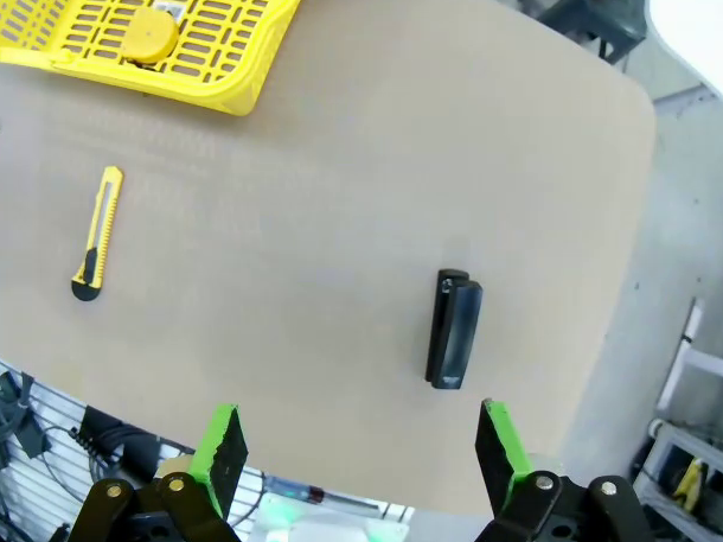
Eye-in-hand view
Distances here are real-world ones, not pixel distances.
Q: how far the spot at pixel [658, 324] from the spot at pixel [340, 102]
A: 169.2 centimetres
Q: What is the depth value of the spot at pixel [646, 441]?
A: 152.6 centimetres
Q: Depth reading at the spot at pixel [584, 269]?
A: 45.5 centimetres
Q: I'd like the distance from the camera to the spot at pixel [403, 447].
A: 44.9 centimetres
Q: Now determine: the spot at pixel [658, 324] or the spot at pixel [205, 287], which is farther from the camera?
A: the spot at pixel [658, 324]
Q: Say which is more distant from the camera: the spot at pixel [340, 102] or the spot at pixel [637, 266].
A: the spot at pixel [637, 266]
